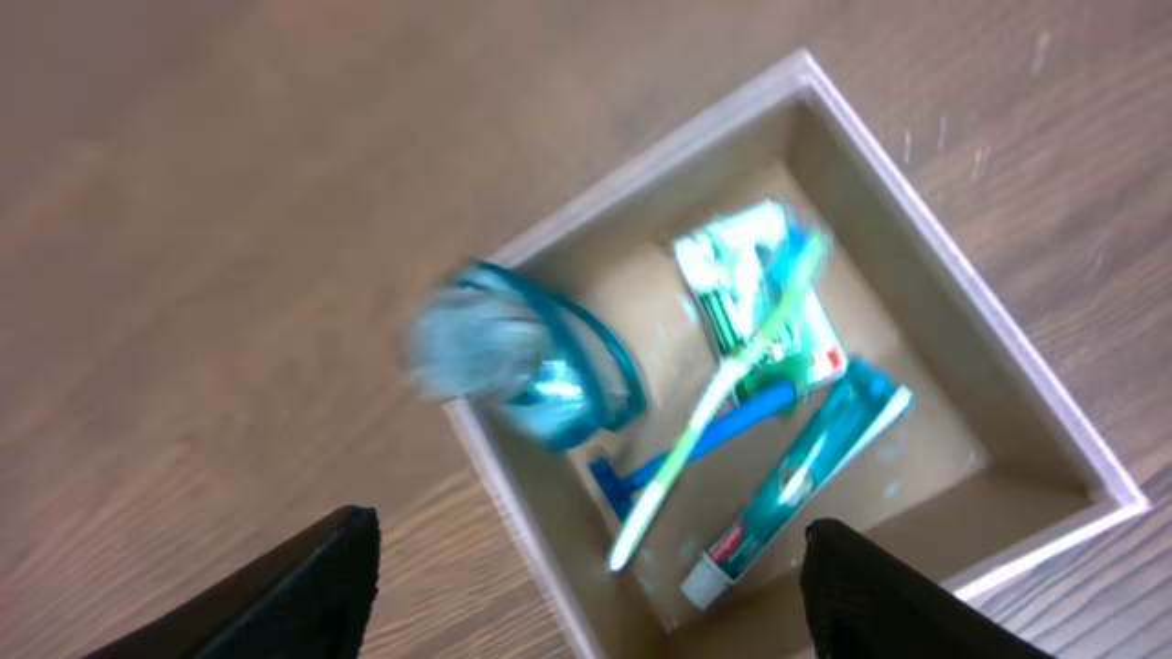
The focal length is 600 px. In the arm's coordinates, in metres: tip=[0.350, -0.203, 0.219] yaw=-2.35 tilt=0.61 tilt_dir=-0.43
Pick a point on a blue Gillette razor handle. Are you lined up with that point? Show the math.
Blue Gillette razor handle: pixel (775, 399)
Where the gripper would land if it went straight down: (678, 446)
Gap right in the image ≈ 0.045 m
Gap up in the image ≈ 0.022 m
Image right, in the arm's axes = (cos(yaw), sin(yaw)) = (cos(-2.35), sin(-2.35)) = (-0.703, -0.711)
Image up, in the arm's axes = (-sin(yaw), cos(yaw)) = (0.711, -0.703)
Move = gap right * image right + gap up * image up = 0.045 * (-0.703, -0.711) + 0.022 * (0.711, -0.703) = (-0.016, -0.047) m
Goal = tip + move = (0.350, -0.203) + (-0.016, -0.047) = (0.334, -0.250) m
Length of the move = sqrt((-0.016)^2 + (-0.047)^2) = 0.050 m
Lined up (within 0.02 m)? 0.050 >= 0.02, so no
